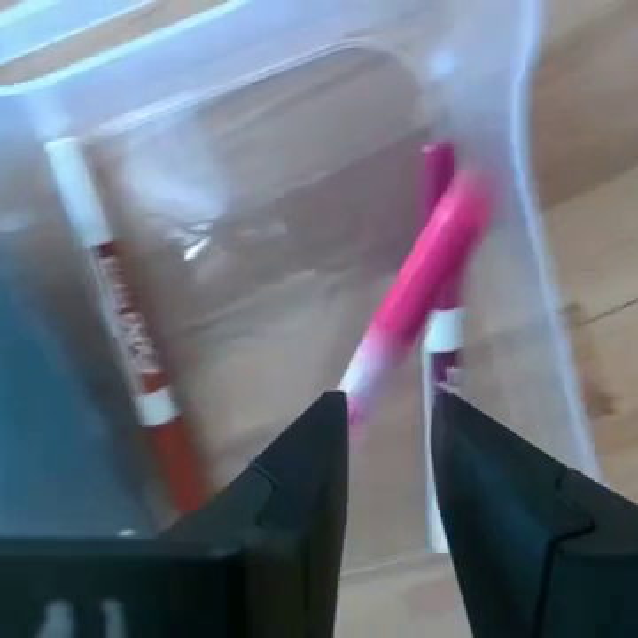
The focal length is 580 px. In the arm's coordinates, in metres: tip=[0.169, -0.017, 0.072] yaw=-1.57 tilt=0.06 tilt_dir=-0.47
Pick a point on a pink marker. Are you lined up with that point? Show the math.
Pink marker: pixel (415, 291)
Where the gripper would land: (371, 314)
Error right in the picture ≈ 0.011 m
Error up in the picture ≈ 0.014 m
Picture right, in the arm's axes = (cos(yaw), sin(yaw)) = (cos(-1.57), sin(-1.57)) = (0.001, -1.000)
Picture up, in the arm's axes = (-sin(yaw), cos(yaw)) = (1.000, 0.001)
Move = error right * picture right + error up * picture up = 0.011 * (0.001, -1.000) + 0.014 * (1.000, 0.001) = (0.014, -0.011) m
New position = tip + move = (0.169, -0.017) + (0.014, -0.011) = (0.183, -0.028) m
Length of the move = sqrt(0.014^2 + (-0.011)^2) = 0.018 m
Lined up (within 0.02 m)? 0.018 < 0.02, so yes
